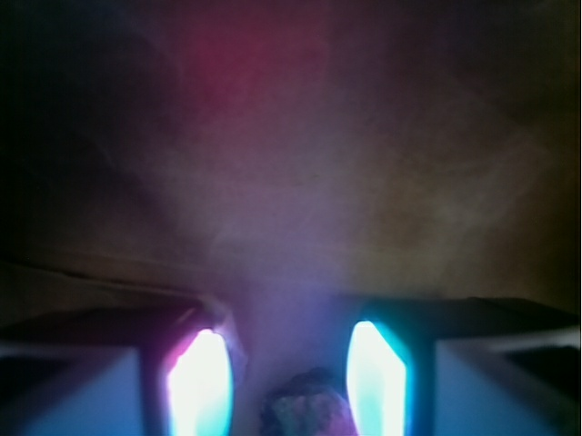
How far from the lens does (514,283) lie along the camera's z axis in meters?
0.083
